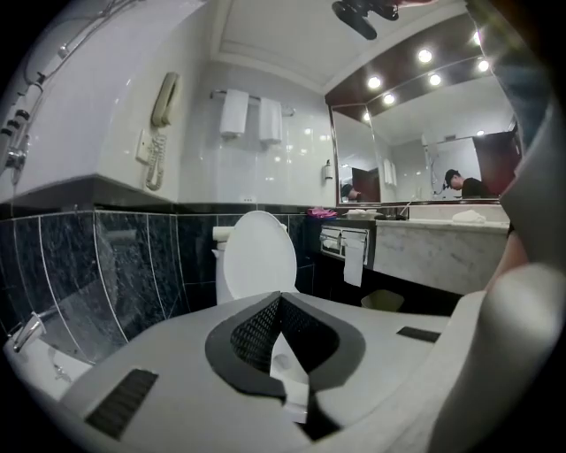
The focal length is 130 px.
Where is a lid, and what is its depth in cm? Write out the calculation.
Location: (260, 260)
Endpoints: (223, 258), (293, 248)
Size in the image = √((293 - 223)² + (258 - 248)²) = 71 px
True size ≈ 33.9 cm
Depth = focal length × true size / size in the image = 130 × 33.9 / 71 = 62.1 cm
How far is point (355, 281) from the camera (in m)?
0.582
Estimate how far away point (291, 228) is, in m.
0.944
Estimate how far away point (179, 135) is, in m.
0.526
